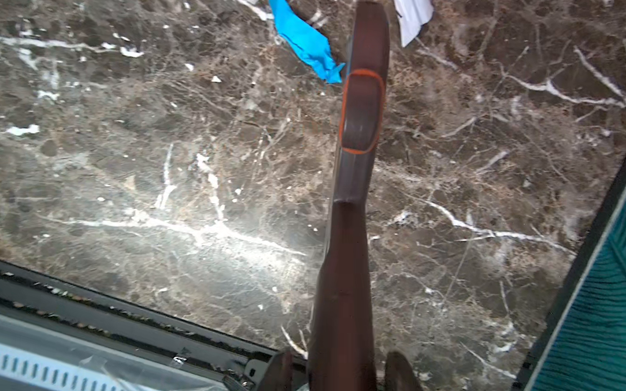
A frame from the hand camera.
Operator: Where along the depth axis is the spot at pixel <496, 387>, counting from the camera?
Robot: approximately 39.2 centimeters
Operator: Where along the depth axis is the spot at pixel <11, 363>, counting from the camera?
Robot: approximately 38.7 centimeters
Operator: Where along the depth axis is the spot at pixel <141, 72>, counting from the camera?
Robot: approximately 33.2 centimeters
